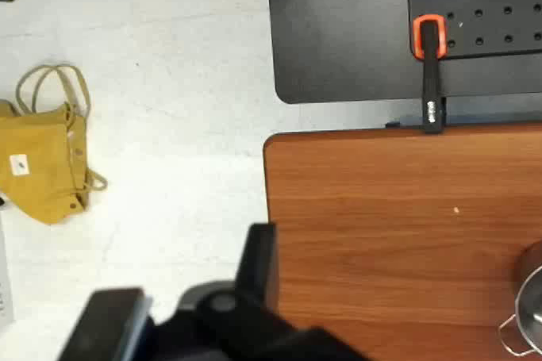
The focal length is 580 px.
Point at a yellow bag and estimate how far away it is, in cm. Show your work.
Location: (31, 143)
Endpoints: (17, 84), (74, 212)
Apparent size = √((74 - 17)² + (212 - 84)²) = 140 px
True size ≈ 38.7 cm
Depth = focal length × true size / apparent size = 580 × 38.7 / 140 = 160.3 cm
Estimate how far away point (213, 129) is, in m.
1.469
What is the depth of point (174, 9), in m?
1.441
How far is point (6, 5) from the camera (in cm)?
155.2
